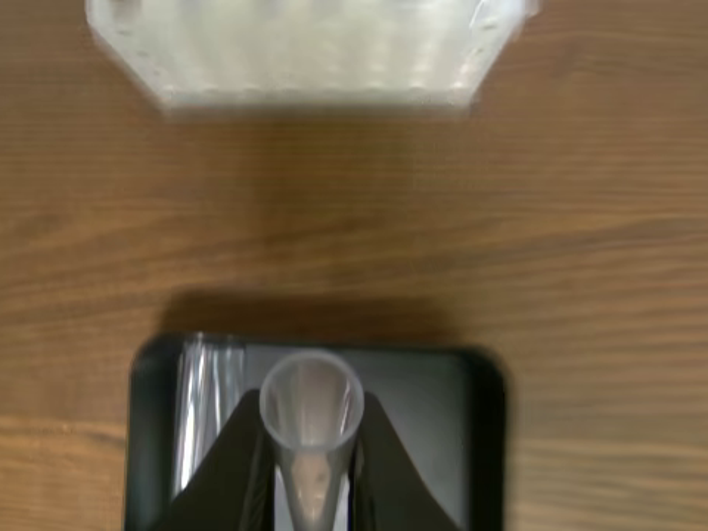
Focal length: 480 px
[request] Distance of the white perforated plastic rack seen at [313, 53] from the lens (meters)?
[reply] The camera is 0.234 m from the white perforated plastic rack seen at [313, 53].
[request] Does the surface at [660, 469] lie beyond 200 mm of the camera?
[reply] yes
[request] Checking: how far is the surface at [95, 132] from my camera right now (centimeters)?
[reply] Approximately 27.8 cm.
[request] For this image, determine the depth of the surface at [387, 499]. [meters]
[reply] Around 0.063 m.
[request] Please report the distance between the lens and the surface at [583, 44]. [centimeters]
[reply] 28.7 cm or so.
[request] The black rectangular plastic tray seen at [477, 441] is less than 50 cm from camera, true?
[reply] yes
